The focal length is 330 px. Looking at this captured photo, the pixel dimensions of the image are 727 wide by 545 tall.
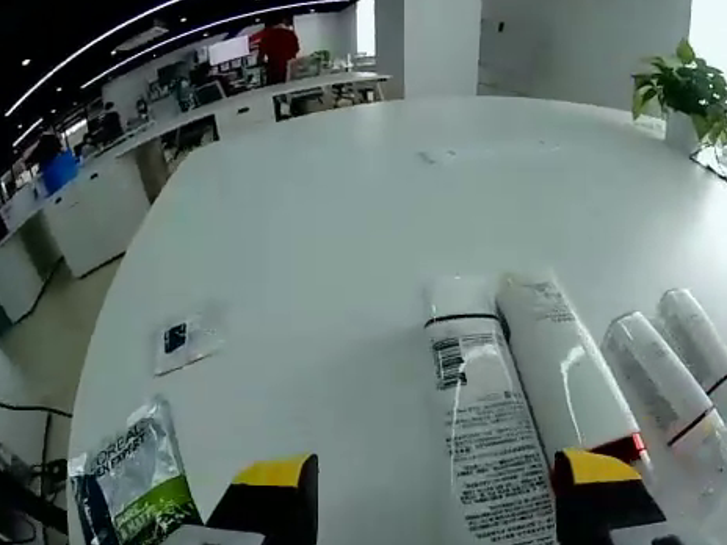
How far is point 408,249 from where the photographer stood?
0.885ft

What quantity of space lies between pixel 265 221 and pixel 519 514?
0.34 m

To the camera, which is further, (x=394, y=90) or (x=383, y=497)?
(x=394, y=90)

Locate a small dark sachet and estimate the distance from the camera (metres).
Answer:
(185, 340), 0.223 metres

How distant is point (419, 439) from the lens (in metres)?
0.14

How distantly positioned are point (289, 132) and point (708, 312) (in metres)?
0.79

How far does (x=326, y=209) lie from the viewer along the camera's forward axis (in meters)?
0.35

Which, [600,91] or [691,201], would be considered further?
[600,91]

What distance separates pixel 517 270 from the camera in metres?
0.23

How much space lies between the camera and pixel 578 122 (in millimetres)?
692

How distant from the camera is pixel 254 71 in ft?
11.70

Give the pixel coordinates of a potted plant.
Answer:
[688, 90]

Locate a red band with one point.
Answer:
(625, 448)

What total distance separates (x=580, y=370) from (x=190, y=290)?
0.30 meters

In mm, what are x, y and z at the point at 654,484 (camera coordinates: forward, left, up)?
(90, -139, -105)

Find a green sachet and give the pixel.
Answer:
[127,489]

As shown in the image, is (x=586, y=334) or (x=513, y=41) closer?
(x=586, y=334)

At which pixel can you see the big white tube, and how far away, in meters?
(483, 458), 0.115 meters

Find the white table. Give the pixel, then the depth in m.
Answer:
[323, 207], 0.353 m

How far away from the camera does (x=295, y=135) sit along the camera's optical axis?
667mm

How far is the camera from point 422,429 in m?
0.15

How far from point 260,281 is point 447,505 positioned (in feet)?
0.70

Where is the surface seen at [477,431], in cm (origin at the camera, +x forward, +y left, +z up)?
(12.3, -4.6, -6.7)
